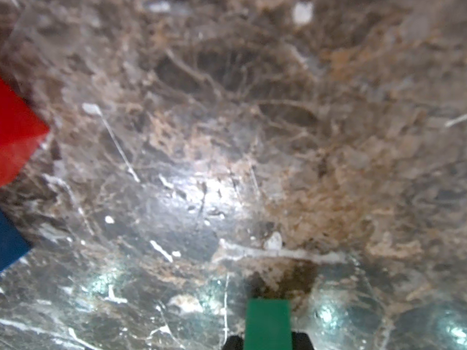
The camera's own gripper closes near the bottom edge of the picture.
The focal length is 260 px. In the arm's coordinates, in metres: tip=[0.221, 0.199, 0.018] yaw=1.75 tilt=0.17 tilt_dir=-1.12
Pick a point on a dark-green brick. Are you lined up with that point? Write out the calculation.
Dark-green brick: pixel (267, 318)
Spot straight below the gripper: (269, 348)
Gap right in the image ~ 0.000 m
Gap up in the image ~ 0.014 m
Image right, in the arm's axes = (cos(yaw), sin(yaw)) = (cos(1.75), sin(1.75)) = (-0.178, 0.984)
Image up, in the arm's axes = (-sin(yaw), cos(yaw)) = (-0.984, -0.178)
Move = gap right * image right + gap up * image up = 0.000 * (-0.178, 0.984) + 0.014 * (-0.984, -0.178) = (-0.014, -0.002) m
Target = tip + move = (0.221, 0.199) + (-0.014, -0.002) = (0.207, 0.197) m
Length of the move = sqrt((-0.014)**2 + (-0.002)**2) = 0.014 m
Lined up (within 0.02 m)? 0.014 < 0.02, so yes
